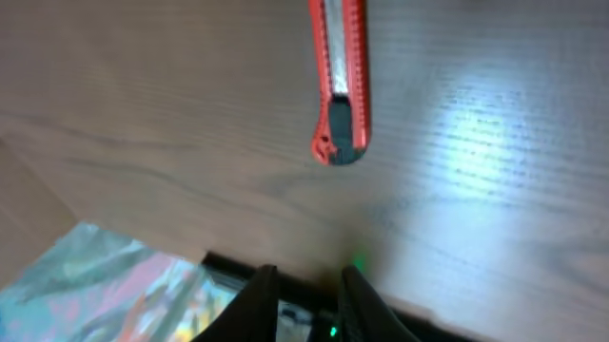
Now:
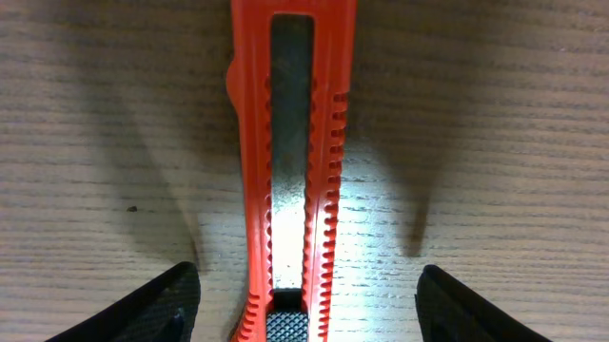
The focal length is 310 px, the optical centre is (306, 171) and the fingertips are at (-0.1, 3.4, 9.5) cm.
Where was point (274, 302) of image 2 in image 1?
[333, 98]
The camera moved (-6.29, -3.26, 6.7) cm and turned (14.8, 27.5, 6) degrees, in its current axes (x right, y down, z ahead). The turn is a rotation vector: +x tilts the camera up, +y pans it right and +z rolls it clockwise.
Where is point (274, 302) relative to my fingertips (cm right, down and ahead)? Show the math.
Match in image 1: (333, 98)
Lens distortion: small
With the camera's turn undone = (333, 98) rotated by (-14.8, -27.5, -6) degrees = (174, 184)
Parallax in y = 184 - 302 = -118 px
Pixels from centre = 184 - 171 = 13 px
Depth = (focal length * move down - pixels from centre * move ahead) / parallax = (310 * (-3.26) - 13 * 6.7) / (-118) = (-1010.6 - 87.1) / (-118) = -1097.7 / (-118) = 9.3 cm
Right of the camera = (x - centre x) * depth / focal length = (274 - 306) * 9.3 / 310 = -1.0 cm
Down from the camera = (y - centre y) * depth / focal length = (302 - 171) * 9.3 / 310 = 3.9 cm
From the fingertips = (right, down, depth) - fingertips = (-1.0, 3.9, 9.3) - (-0.1, 3.4, 9.5) = (-0.9, 0.5, -0.2) cm
Would closing now pinch that exact spot? yes
